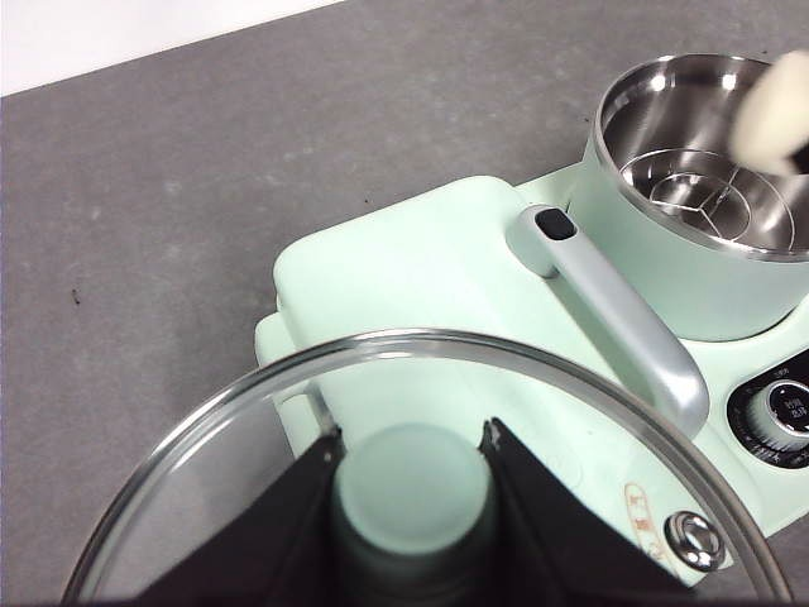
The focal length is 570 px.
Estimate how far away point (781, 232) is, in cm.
36.8
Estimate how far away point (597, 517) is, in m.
0.08
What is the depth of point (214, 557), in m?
0.07
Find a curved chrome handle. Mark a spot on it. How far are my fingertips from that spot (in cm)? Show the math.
Where the fingertips would meet: pixel (418, 442), depth ~ 12.3 cm
Curved chrome handle: pixel (546, 240), depth ~ 29.8 cm
Forward = object depth - fingertip depth = 29.8 - 12.3 = 17.5 cm
Right of the fingertips ~ 6.8 cm
Down from the fingertips ~ -6.3 cm
Distance = sqrt(forward**2 + right**2 + down**2) = sqrt(17.5**2 + 6.8**2 + (-6.3)**2) = 19.8 cm
